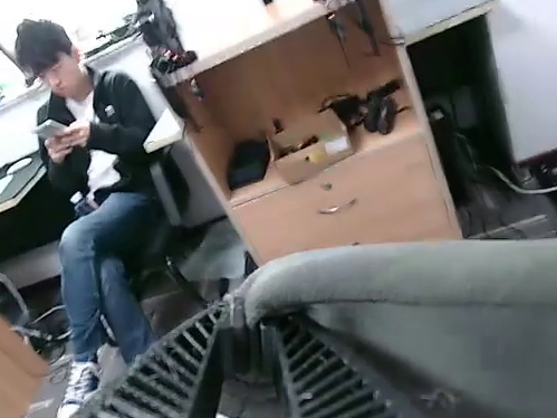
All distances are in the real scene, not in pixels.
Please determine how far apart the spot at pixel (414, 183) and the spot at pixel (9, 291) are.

6.5 ft

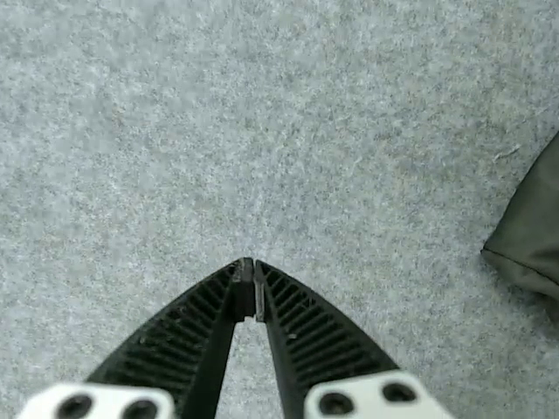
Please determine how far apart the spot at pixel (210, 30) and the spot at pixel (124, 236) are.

0.5 ft

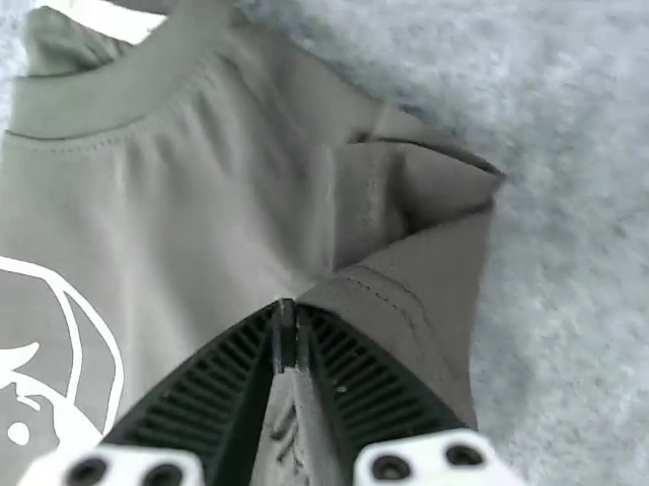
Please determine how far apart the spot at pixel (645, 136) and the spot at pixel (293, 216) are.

0.4 ft

